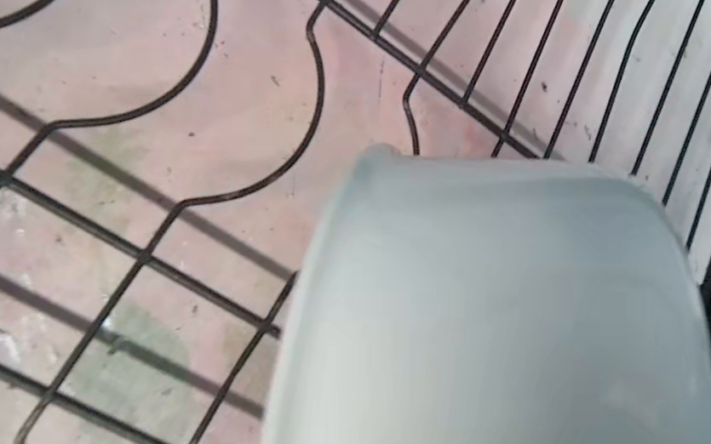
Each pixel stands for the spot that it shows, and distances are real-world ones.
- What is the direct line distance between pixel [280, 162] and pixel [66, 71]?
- My estimate is 0.063 meters.
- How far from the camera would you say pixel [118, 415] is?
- Estimated at 0.179 meters.
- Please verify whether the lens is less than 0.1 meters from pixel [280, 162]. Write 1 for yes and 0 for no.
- 0
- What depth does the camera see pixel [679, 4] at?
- Maybe 0.243 meters.
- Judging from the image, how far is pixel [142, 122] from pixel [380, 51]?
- The distance is about 0.078 meters.
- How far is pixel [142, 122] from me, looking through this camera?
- 0.188 meters from the camera.
